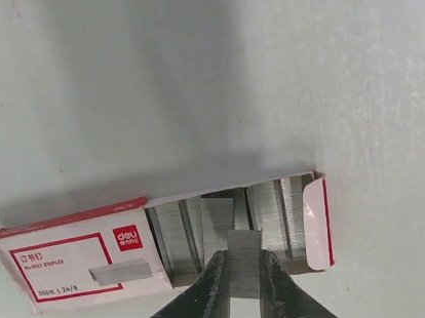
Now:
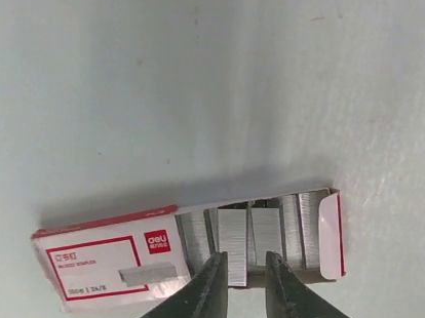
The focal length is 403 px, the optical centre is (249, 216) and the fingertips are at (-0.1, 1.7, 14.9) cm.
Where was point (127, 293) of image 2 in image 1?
[101, 293]
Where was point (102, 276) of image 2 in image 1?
[72, 276]
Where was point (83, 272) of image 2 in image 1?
[52, 272]
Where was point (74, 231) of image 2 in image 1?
[37, 230]
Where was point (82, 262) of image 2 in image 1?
[49, 262]
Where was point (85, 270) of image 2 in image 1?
[54, 270]
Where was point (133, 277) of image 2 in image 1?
[105, 276]
